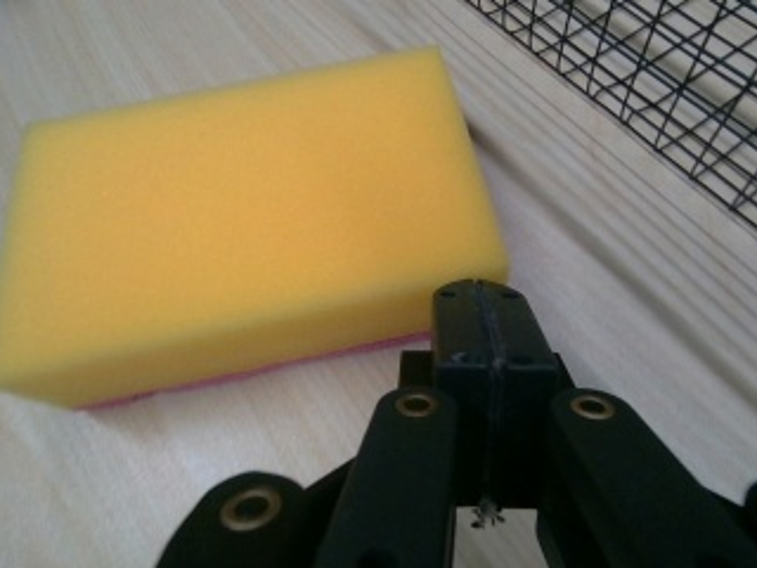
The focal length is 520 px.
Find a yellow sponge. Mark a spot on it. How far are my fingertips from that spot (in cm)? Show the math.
Where the fingertips would meet: at (463, 313), depth ≈ 11.2 cm
Yellow sponge: at (247, 218), depth ≈ 11.4 cm
Ahead = object depth − fingertip depth = 11.4 − 11.2 = 0.2 cm
Right of the fingertips ≈ -4.8 cm
Down from the fingertips ≈ -2.1 cm
Straight-line distance = √(ahead² + right² + down²) = √(0.2² + (-4.8)² + (-2.1)²) = 5.2 cm
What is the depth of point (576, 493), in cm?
6.1
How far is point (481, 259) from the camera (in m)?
0.087
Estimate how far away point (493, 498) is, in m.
0.079
